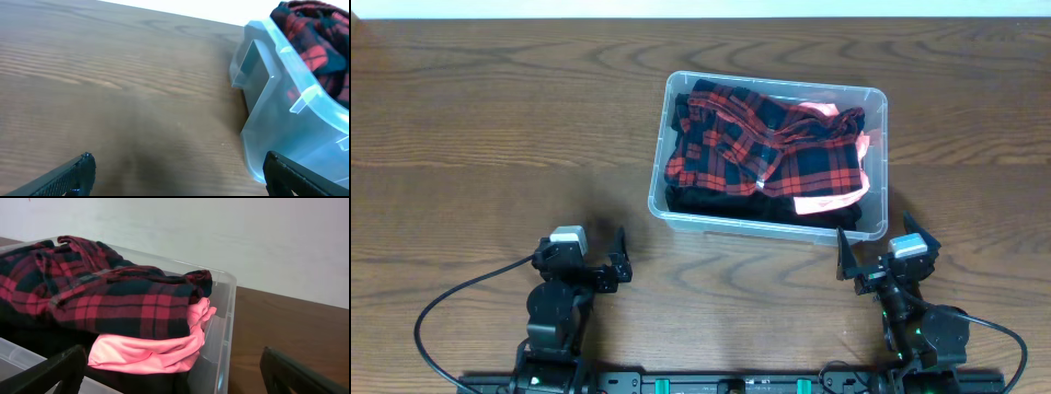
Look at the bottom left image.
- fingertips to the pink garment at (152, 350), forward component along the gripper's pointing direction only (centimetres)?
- 6.9 centimetres
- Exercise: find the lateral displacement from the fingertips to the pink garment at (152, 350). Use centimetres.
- Left by 2.1 centimetres
